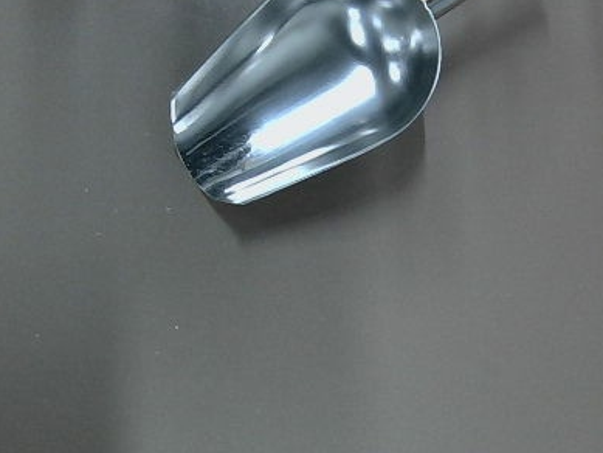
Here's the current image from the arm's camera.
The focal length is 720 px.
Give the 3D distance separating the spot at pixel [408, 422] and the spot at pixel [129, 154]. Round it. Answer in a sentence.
A string stretched from the spot at pixel [408, 422] to the spot at pixel [129, 154] would measure 0.21 m.
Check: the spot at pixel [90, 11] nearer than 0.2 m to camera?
No
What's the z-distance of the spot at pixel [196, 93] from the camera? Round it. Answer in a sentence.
Relative to the camera, the spot at pixel [196, 93] sits at a depth of 0.38 m.
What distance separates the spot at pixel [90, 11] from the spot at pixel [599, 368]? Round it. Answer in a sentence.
The distance from the spot at pixel [90, 11] to the spot at pixel [599, 368] is 0.34 m.
